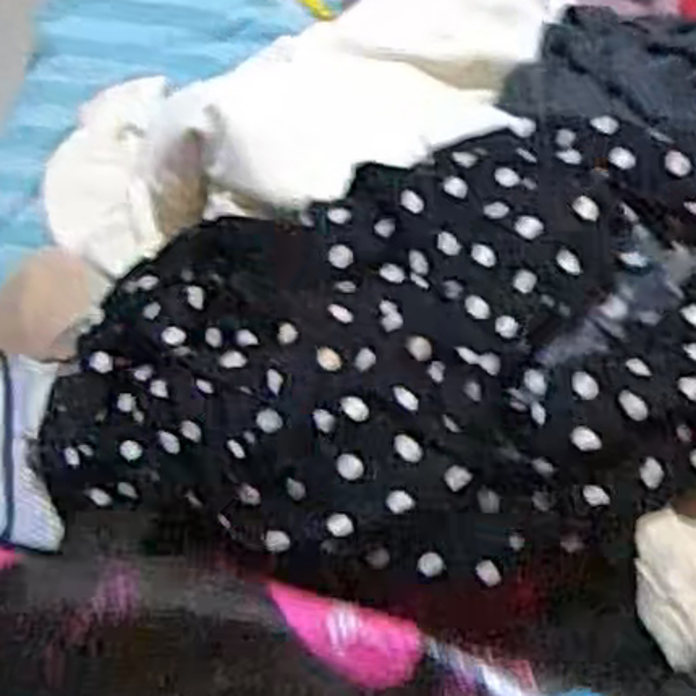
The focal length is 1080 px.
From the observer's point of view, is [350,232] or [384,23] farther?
[384,23]

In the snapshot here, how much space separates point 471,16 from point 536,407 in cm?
35.3

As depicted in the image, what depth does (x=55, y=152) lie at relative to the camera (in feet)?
2.977

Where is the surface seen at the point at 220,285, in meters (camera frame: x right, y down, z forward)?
(-0.067, -0.033, 0.577)

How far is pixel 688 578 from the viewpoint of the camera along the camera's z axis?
441 millimetres

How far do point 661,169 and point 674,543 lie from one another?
0.609 feet

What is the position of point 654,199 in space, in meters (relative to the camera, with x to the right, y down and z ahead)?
(0.152, -0.073, 0.524)

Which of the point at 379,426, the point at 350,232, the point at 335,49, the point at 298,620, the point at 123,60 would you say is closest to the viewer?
the point at 298,620

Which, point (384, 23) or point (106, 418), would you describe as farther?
point (384, 23)

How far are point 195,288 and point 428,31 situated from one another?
27.4 cm

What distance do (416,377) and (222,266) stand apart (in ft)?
0.469

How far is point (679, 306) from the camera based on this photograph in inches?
19.39

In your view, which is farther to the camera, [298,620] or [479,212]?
[479,212]

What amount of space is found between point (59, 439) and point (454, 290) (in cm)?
23.6

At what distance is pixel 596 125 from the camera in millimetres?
556

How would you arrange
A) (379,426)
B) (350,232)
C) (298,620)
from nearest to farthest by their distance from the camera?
(298,620)
(379,426)
(350,232)

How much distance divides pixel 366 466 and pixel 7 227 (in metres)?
0.514

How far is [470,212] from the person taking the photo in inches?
21.28

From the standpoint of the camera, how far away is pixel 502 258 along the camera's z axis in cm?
51.9

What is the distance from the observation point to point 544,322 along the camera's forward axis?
1.657ft

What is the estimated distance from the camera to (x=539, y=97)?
0.631 metres

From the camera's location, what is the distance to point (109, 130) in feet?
2.959

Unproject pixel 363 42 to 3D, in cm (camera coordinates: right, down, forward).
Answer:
(1.1, -20.6, 72.7)
